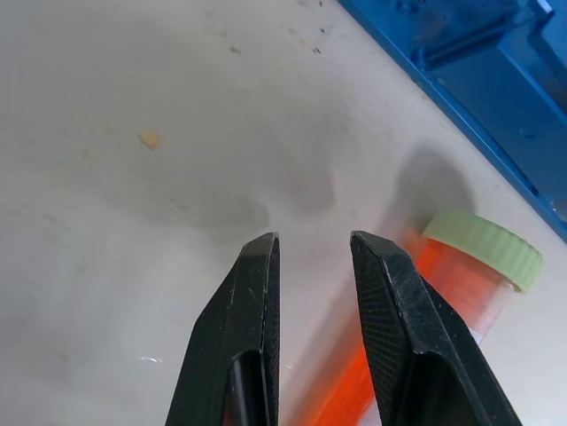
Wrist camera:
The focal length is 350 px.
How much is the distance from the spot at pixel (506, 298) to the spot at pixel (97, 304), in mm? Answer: 129 millimeters.
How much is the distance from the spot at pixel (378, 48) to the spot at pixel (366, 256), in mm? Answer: 72 millimeters.
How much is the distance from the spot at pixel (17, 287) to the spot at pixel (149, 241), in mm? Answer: 37 millimeters.
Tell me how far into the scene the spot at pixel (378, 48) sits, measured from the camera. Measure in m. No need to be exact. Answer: 0.11 meters.
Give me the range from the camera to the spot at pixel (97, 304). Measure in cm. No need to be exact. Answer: 10 centimeters.
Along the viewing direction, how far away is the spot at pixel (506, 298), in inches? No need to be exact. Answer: 5 inches.
